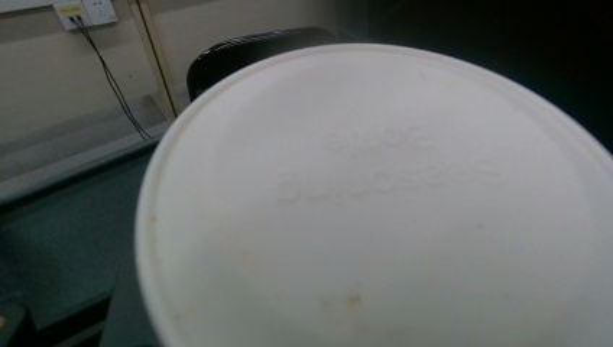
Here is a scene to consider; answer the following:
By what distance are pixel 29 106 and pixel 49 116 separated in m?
0.073

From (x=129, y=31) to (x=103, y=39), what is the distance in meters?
0.102

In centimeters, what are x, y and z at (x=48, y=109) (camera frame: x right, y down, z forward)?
(-106.2, -26.6, 127.9)

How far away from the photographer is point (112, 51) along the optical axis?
4.124 ft

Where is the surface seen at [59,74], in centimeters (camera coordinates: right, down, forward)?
(-97.2, -39.2, 122.6)

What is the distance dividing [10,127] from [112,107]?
0.363 meters

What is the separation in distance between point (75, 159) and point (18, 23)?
0.547 meters

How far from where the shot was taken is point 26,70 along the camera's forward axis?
1165 mm

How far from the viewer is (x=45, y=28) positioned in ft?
3.669

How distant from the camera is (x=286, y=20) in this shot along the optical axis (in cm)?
155.9

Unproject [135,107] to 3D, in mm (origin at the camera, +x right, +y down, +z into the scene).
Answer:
(-794, -306, 1445)

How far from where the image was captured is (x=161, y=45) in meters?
1.300

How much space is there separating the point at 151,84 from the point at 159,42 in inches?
8.18

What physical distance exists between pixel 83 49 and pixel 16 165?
1.859 ft

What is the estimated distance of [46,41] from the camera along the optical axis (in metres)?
1.144

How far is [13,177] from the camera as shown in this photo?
4.265 feet

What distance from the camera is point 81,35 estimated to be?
1.186m

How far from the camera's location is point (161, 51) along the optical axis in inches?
51.68
